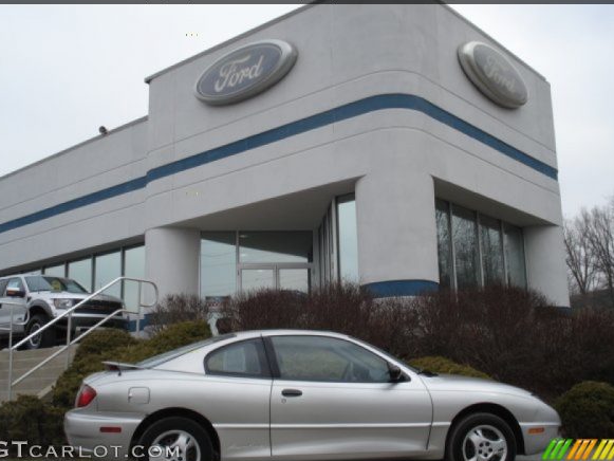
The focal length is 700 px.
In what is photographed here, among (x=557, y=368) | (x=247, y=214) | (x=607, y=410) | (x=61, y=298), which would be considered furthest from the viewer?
(x=247, y=214)

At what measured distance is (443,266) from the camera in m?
16.5

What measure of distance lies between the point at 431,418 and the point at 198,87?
1397cm

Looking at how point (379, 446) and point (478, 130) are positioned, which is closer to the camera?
point (379, 446)

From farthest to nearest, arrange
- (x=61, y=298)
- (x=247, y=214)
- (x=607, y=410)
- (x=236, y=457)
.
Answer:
(x=247, y=214) → (x=61, y=298) → (x=607, y=410) → (x=236, y=457)

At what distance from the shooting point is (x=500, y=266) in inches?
754

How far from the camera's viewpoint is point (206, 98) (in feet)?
59.0

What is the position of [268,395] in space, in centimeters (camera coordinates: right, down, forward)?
(-32, 141, 599)

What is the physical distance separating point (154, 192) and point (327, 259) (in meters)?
5.07

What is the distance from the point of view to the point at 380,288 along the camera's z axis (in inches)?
560

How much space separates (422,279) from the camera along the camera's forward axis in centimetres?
1419

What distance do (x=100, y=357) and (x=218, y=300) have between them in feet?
11.0

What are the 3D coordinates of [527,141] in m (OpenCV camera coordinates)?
(6.08, -2.46, 19.31)

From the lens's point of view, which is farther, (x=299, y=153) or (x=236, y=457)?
(x=299, y=153)

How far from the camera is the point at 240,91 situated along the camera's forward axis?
17.3 metres

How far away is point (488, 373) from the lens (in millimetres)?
10193

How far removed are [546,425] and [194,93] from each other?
46.3 ft

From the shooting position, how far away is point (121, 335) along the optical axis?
1118 centimetres

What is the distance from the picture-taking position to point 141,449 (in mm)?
5747

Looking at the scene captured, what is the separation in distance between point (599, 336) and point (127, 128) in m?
15.4

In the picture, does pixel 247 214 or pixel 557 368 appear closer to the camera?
pixel 557 368

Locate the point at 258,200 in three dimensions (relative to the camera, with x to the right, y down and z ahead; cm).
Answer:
(-115, -71, 1658)

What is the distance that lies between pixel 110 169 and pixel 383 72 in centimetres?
1010
